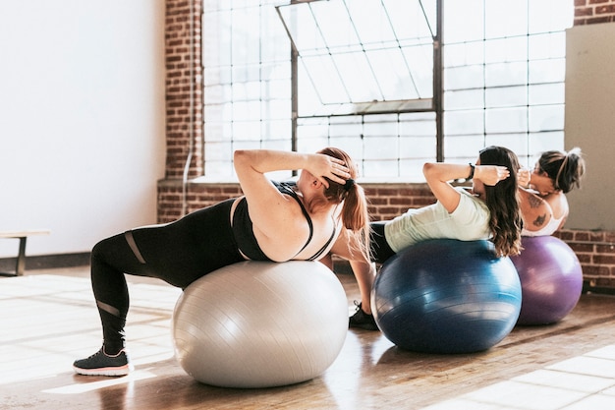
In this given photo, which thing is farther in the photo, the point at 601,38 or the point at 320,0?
the point at 320,0

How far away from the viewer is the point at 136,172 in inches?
324

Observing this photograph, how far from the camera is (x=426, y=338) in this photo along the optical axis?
11.9ft

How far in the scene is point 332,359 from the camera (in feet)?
10.4

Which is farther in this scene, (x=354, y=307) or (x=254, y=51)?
(x=254, y=51)

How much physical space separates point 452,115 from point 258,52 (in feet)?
7.25

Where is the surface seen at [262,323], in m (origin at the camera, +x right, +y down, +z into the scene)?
(-0.16, 0.41, 2.89)

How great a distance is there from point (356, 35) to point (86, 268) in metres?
3.18

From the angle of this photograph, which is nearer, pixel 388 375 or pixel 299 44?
pixel 388 375

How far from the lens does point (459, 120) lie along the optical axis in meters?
6.73

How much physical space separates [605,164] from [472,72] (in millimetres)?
1453

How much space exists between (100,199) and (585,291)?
4.50 m

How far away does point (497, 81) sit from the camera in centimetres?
656

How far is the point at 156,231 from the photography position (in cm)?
315

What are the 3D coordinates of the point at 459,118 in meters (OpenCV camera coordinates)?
(1.23, -0.70, 6.74)

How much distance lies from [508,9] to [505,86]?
593 millimetres

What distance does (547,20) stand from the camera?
628cm

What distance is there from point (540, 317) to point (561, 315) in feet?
0.56

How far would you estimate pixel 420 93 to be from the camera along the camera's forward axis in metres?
6.90

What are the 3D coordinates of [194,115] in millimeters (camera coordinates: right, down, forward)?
(-1135, -894, 8297)

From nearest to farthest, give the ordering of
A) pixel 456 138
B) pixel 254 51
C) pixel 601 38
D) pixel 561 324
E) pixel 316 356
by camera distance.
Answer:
pixel 316 356
pixel 561 324
pixel 601 38
pixel 456 138
pixel 254 51

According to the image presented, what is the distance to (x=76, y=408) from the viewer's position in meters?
2.82

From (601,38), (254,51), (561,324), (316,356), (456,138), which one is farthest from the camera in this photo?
(254,51)
